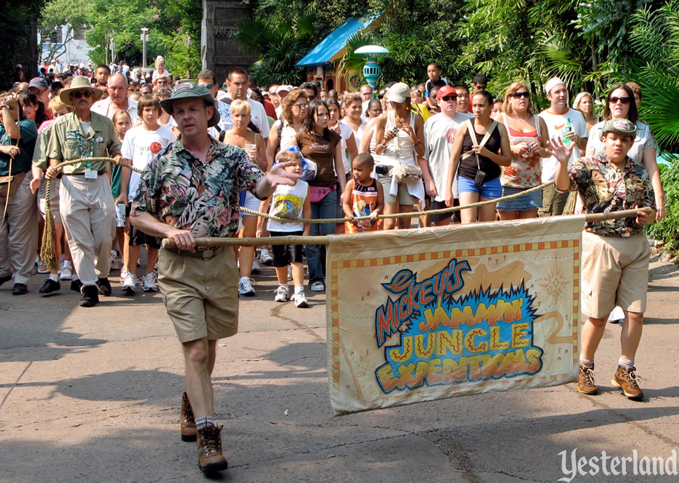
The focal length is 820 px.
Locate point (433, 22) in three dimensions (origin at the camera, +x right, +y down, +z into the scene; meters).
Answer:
(2.68, -6.25, 23.36)

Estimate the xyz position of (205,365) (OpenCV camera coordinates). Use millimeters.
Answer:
(-740, 683, 4516)

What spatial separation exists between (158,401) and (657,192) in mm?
3785

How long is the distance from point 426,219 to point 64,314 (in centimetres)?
421

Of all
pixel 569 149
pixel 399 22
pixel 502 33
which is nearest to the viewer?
pixel 569 149

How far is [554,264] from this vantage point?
16.5 feet

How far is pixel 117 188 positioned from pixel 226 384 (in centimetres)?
420

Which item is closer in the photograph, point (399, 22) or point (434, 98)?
point (434, 98)

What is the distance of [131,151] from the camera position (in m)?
8.95

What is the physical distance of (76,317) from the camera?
786cm

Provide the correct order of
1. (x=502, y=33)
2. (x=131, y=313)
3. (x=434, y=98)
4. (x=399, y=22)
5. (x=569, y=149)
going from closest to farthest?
(x=569, y=149), (x=131, y=313), (x=434, y=98), (x=502, y=33), (x=399, y=22)

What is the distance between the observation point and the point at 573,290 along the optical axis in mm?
5082

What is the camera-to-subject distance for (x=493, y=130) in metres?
8.04

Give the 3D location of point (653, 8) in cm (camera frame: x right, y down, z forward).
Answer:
(473, -351, 1228)

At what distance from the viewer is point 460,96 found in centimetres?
983

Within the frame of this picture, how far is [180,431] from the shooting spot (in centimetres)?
494

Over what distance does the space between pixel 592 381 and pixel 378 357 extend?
5.94ft

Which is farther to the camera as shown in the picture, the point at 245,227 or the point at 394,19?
the point at 394,19

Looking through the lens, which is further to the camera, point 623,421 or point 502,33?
point 502,33

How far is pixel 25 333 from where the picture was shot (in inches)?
284

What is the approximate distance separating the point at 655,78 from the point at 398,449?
6.97 meters

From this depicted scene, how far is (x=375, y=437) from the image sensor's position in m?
4.86

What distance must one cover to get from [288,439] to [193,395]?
717 mm
